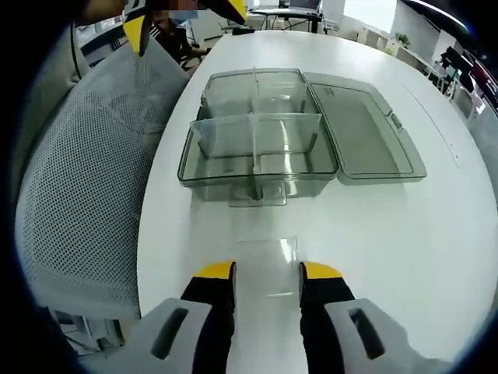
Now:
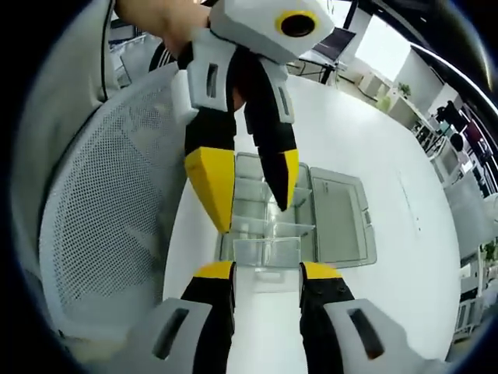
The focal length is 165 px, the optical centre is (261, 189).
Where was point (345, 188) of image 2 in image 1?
[356, 97]
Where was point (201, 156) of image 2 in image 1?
moved
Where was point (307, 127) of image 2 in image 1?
[299, 58]
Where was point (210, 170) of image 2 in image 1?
moved
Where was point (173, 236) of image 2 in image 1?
[148, 183]
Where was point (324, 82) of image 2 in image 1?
[315, 32]
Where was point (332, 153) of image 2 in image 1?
[333, 75]
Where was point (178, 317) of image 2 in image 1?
on the gripper
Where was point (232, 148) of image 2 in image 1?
moved
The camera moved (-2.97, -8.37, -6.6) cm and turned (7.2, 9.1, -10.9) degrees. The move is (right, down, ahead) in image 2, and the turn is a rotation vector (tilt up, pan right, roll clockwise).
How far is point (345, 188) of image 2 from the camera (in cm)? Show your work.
In image 1: (356, 97)
Lens distortion: too large to triangulate
Depth by eye ≈ 27.6 cm
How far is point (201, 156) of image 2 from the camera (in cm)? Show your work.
In image 1: it moved, so can't triangulate
Depth by eye ≈ 6.9 cm
